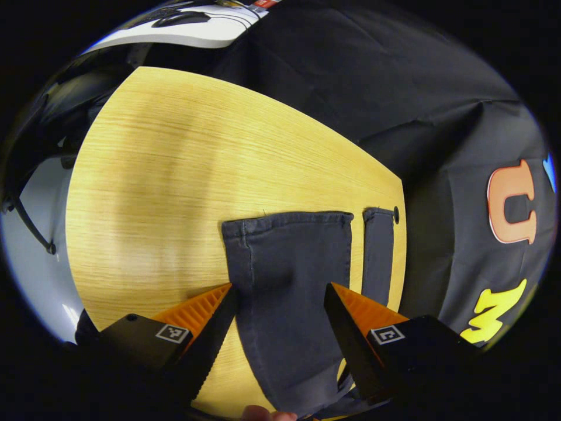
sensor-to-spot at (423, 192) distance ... 50 cm
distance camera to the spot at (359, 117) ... 56 cm
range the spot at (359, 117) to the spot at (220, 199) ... 65 cm
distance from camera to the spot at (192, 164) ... 13 cm
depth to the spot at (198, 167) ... 13 cm
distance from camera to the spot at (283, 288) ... 16 cm
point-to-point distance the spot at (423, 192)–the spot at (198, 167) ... 67 cm
